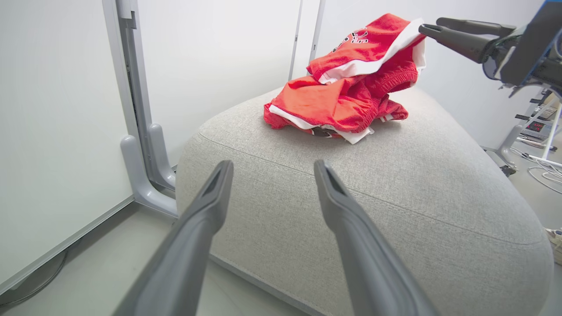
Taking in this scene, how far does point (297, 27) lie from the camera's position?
1.30 m

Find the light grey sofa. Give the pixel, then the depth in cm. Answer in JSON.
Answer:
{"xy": [395, 184], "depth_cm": 26.0}

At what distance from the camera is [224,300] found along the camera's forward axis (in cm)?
43.1

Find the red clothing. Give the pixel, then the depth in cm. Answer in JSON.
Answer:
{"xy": [347, 96], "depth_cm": 31.1}

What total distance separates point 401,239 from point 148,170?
0.61m

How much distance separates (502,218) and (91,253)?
74.9cm

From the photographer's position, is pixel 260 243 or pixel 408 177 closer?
pixel 408 177

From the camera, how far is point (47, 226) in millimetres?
378

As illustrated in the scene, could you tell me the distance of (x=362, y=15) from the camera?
1.13 m

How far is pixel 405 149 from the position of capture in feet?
1.03

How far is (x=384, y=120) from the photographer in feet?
1.25

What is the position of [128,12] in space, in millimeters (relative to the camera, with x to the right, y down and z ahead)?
(-305, -279, 420)

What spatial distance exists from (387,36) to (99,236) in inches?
29.47

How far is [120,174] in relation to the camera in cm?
50.1

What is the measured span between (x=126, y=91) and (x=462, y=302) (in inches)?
25.80

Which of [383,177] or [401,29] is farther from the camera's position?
[401,29]

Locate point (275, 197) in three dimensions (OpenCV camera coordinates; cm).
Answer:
(-0.6, 6.3, 28.8)

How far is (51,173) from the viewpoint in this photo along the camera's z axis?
0.37 m

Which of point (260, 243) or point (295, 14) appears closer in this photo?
point (260, 243)
